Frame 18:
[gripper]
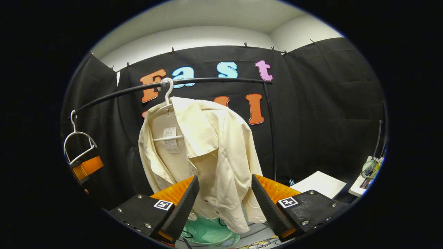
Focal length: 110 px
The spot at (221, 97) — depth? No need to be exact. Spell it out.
thirty-seven inches
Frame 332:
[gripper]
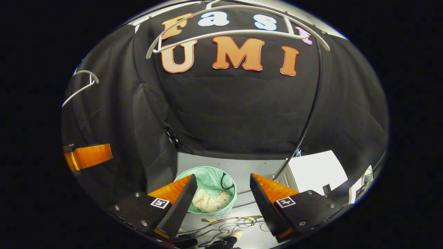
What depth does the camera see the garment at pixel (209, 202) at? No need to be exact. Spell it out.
twenty-seven inches
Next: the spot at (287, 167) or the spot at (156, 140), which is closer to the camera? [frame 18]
the spot at (156, 140)
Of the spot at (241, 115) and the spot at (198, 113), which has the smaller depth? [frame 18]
the spot at (198, 113)
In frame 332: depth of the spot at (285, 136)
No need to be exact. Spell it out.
forty-one inches
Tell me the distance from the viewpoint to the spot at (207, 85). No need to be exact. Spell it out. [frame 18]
thirty-six inches
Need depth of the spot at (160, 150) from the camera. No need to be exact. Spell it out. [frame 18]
fourteen inches
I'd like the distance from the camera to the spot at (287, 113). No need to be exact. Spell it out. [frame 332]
thirty-five inches
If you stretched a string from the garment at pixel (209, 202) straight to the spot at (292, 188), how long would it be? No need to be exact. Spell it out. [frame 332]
twenty-five inches
